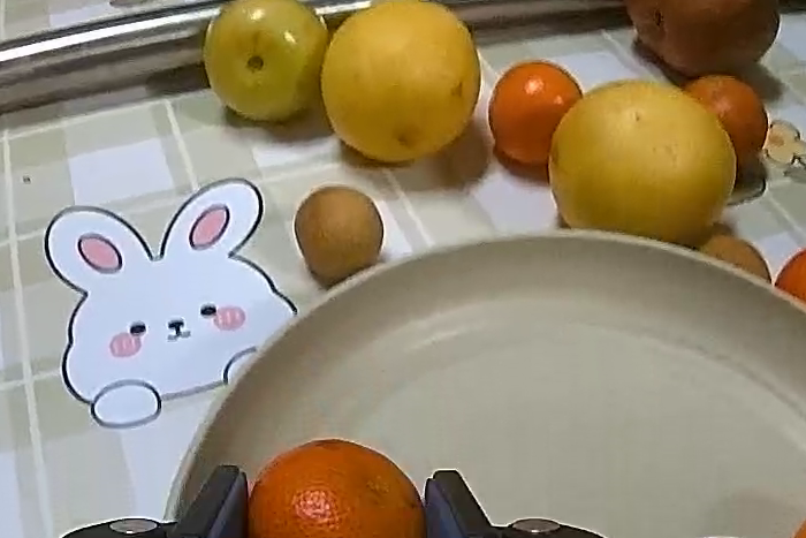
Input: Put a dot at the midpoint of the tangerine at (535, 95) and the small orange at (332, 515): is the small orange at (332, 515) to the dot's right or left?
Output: Left
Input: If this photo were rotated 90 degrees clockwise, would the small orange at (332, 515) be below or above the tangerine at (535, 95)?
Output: Above
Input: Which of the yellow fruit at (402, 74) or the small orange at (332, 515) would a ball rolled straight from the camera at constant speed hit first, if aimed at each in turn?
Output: The small orange
